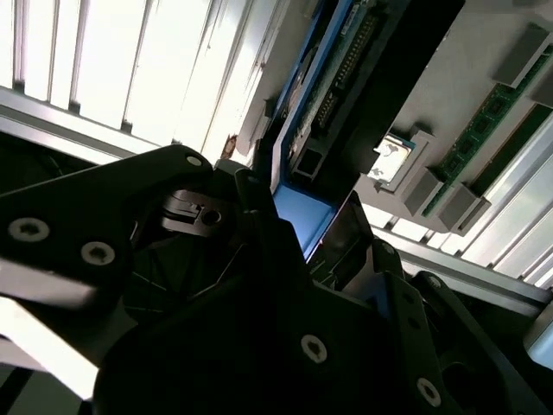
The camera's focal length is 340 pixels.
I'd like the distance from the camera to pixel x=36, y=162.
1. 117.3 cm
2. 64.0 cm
1
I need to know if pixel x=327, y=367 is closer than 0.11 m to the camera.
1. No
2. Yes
2
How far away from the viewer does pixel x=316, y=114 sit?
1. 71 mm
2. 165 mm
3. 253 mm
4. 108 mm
4
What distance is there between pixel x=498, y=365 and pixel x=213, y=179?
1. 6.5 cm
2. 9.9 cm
2
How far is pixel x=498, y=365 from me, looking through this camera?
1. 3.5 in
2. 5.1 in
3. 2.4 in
1
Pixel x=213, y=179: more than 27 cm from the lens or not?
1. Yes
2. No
2
